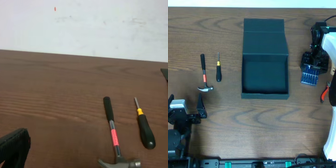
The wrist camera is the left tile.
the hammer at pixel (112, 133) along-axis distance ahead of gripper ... 144 mm
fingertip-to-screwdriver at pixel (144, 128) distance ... 222 mm
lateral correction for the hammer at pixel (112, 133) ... right
